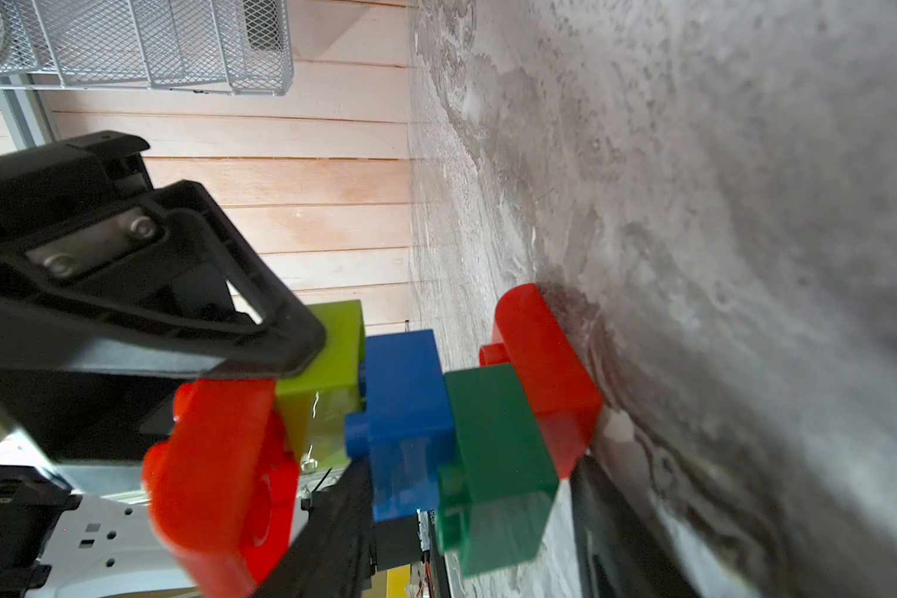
To put the green brick at (316, 399) where the lego at (500, 477) is, should it go right or left in the photo?
A. right
B. left
Answer:
A
Looking at the photo, should the gripper move up or down to decrease its distance from the green brick at (316, 399)?
A. up
B. down
Answer:
A
